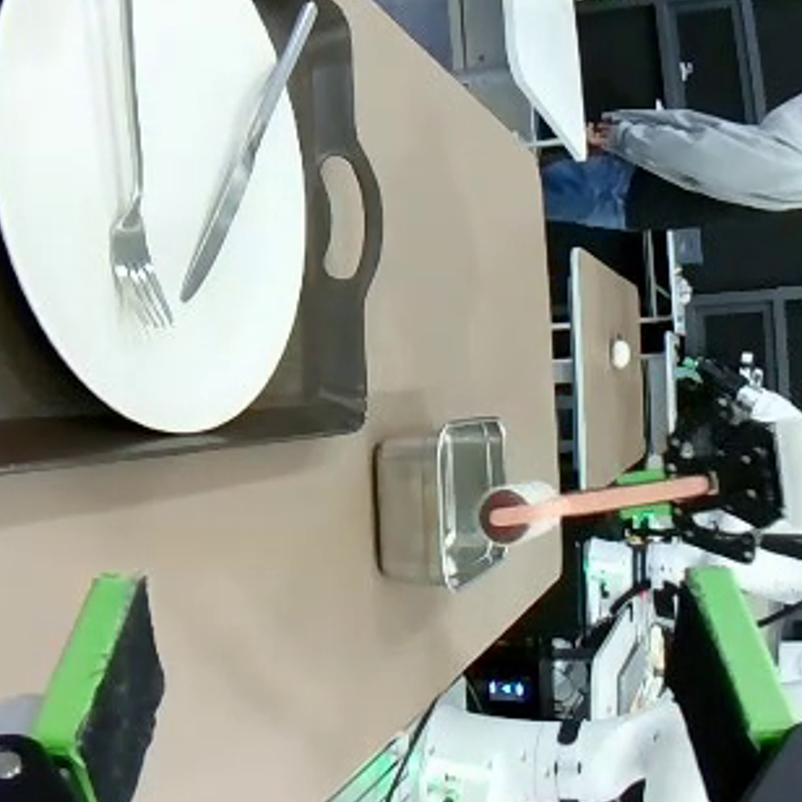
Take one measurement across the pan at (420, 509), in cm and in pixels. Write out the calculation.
Real span ≈ 11.1 cm
Edge pixels: (438, 428), (438, 584)
Span in the image = 584 - 428 = 156 px
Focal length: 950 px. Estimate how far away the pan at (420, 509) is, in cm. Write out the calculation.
Distance = focal length * real span / span in the image = 950 * 11.1 / 156 = 67.6 cm
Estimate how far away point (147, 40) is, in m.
0.429
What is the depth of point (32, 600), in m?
0.356
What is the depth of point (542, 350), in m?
1.239
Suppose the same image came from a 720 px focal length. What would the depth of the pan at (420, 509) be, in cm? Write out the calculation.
Distance = focal length * real span / span in the image = 720 * 11.1 / 156 = 51.2 cm
